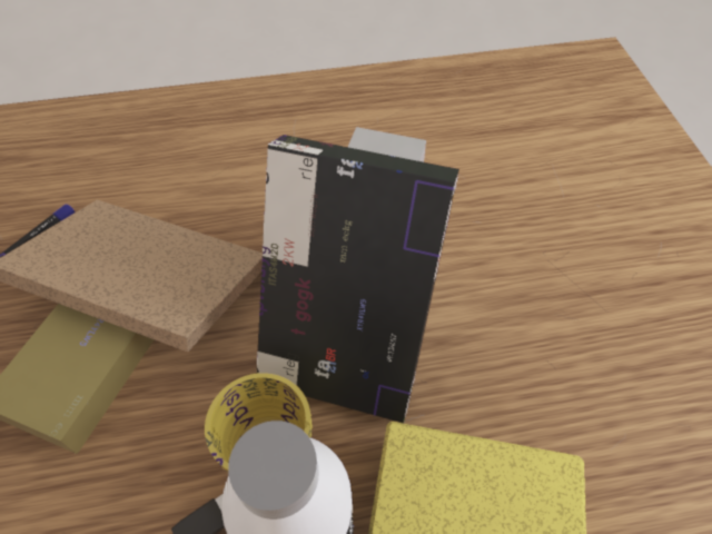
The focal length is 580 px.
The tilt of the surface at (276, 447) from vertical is 90°.
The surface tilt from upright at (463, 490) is 90°.
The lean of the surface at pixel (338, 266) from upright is 27°.
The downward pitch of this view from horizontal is 54°.
